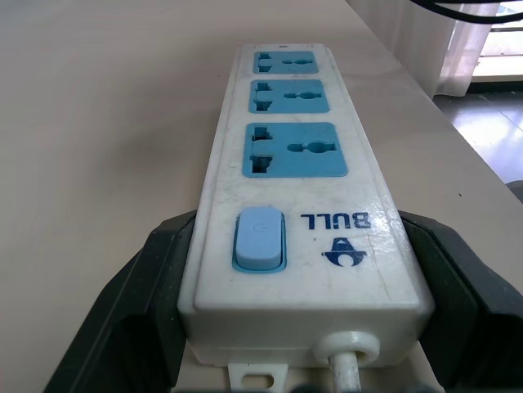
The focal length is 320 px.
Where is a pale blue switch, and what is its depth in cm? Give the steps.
Pixel: (258, 235)
Opposite edges: (236, 239), (281, 239)
Apparent size = 281 - 236 = 45 px
Real size: about 1.0 cm
Depth = focal length * real size / apparent size = 320 * 1.0 / 45 = 7.1 cm
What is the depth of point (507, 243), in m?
0.12
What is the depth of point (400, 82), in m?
0.21
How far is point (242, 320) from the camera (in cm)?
6.9
